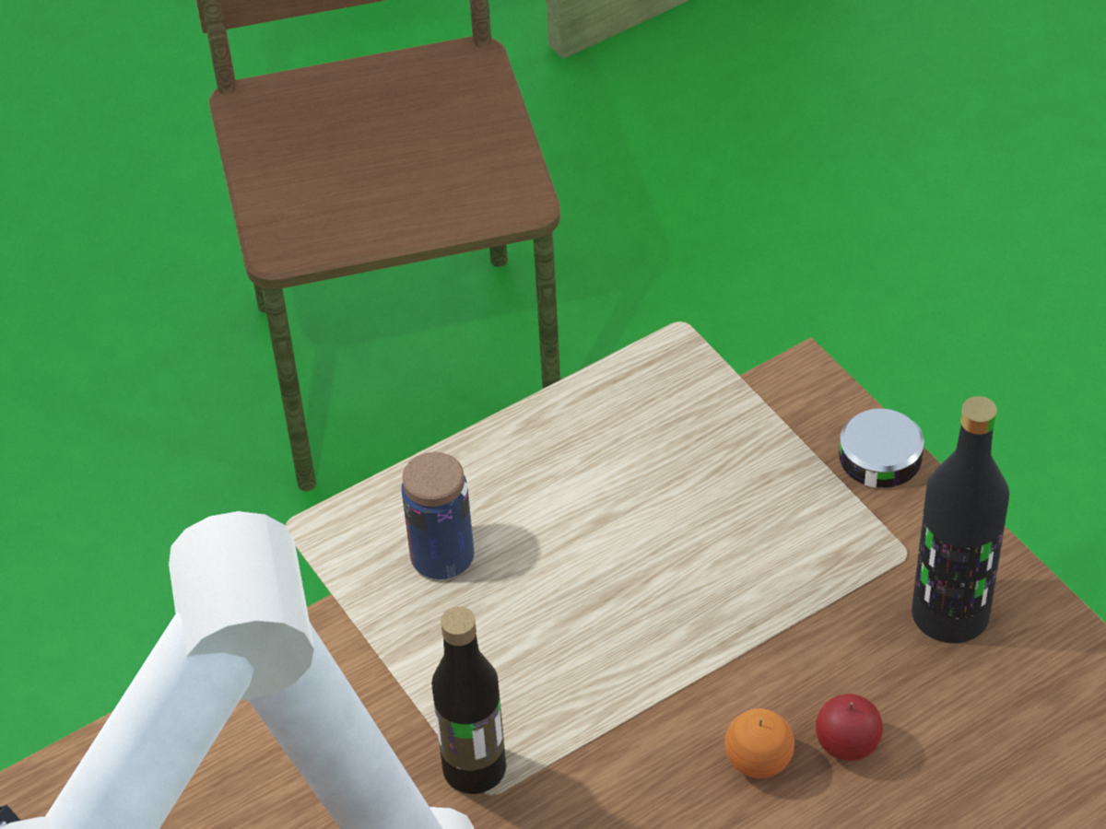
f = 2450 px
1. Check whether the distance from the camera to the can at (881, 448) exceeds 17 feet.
No.
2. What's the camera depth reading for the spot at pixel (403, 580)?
8.0 feet.
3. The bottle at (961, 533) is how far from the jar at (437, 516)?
1.6 feet.
